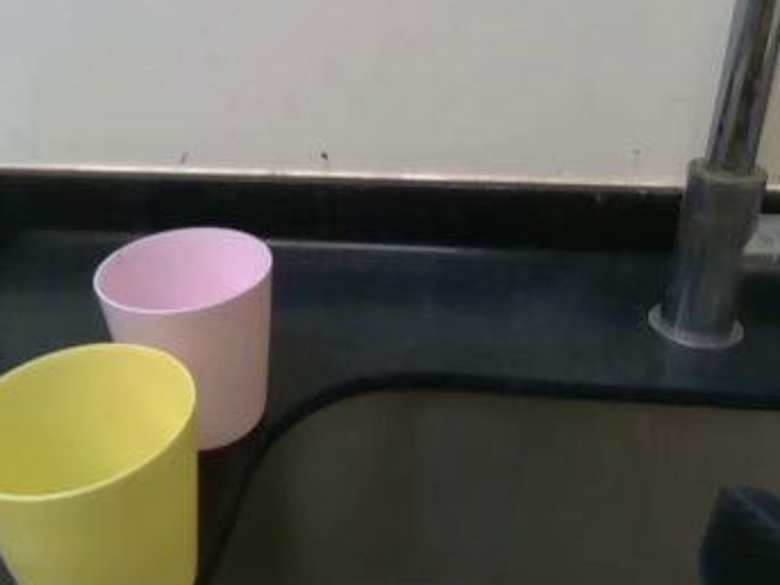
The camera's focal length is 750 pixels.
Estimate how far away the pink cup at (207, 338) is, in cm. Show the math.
Physical size ≈ 6.7 cm
Edges: (114, 338), (269, 338)
Size in pixels = 269 - 114 = 155 px
Distance = focal length · physical size / size in pixels = 750 · 6.7 / 155 = 32.4 cm
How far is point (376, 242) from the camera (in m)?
0.519
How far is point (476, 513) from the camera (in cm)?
41.9
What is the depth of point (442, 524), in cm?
42.4
